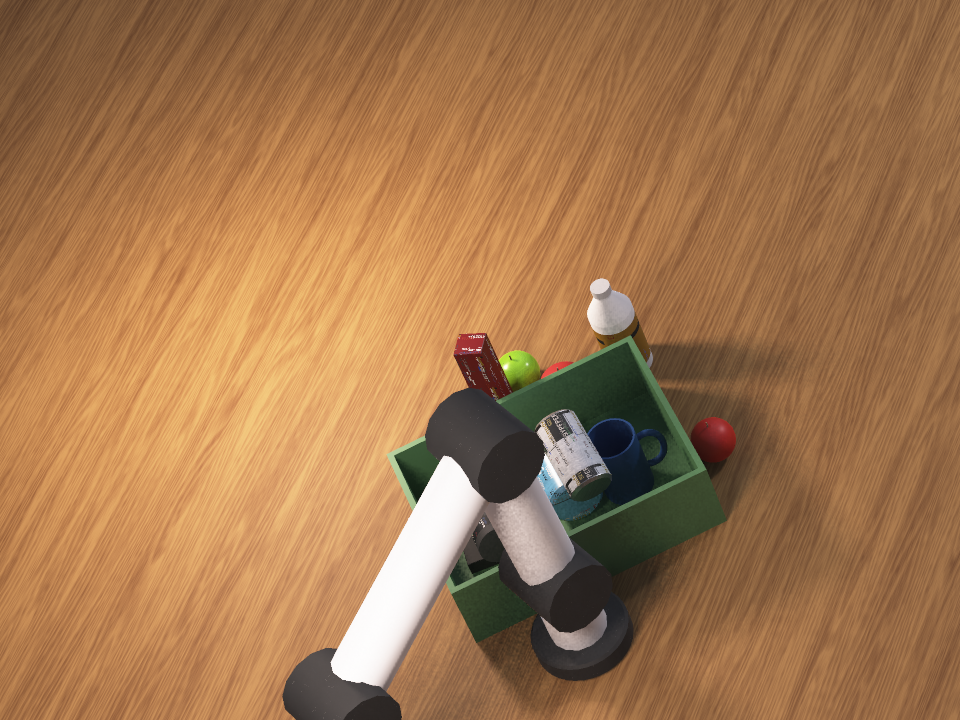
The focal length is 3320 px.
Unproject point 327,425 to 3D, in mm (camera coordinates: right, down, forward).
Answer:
(-235, 101, 5116)

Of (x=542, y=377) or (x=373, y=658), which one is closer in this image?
(x=373, y=658)

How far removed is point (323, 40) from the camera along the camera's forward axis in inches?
224.83

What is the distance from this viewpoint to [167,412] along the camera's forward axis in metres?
5.239

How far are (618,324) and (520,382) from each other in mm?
190

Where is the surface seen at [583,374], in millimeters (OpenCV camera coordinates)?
(153, 21, 4889)

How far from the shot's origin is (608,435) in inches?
189.78

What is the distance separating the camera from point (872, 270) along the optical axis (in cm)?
498.5

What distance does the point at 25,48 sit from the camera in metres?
5.943

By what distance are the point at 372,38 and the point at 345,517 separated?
1.049 m

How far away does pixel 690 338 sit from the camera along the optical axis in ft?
16.425

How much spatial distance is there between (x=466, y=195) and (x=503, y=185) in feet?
0.205

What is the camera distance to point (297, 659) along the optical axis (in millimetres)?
4830

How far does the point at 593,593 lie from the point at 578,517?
286 mm

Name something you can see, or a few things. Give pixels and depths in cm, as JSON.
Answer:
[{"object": "can", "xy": [573, 455], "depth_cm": 470.8}]

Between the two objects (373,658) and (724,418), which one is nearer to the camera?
(373,658)

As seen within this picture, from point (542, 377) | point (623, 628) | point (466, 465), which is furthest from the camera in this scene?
point (542, 377)

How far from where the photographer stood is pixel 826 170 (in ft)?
16.892
